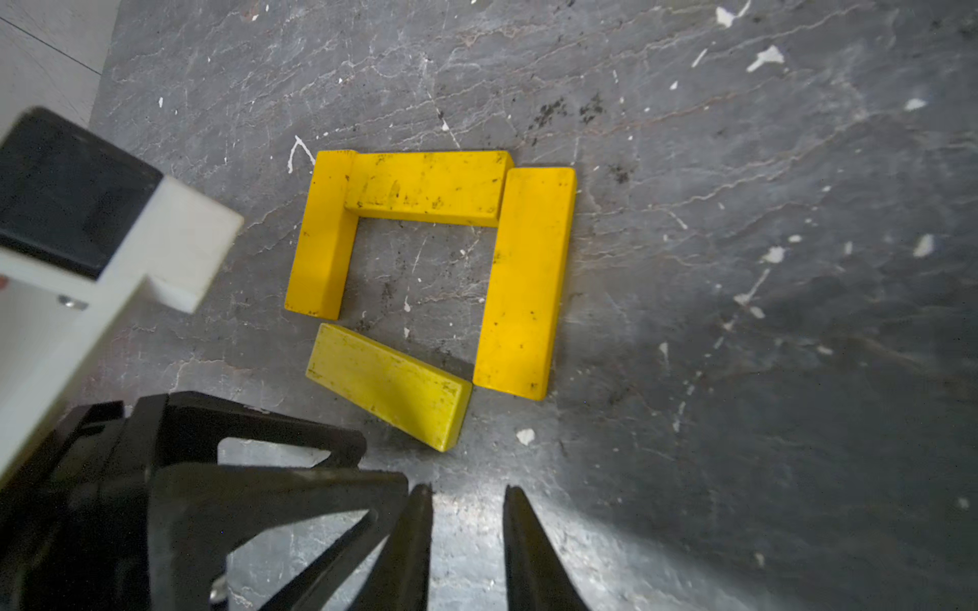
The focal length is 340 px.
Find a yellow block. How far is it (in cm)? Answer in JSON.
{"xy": [514, 355], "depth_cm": 13.8}
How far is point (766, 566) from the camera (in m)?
0.111
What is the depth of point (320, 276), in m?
0.184
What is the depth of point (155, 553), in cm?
7.6
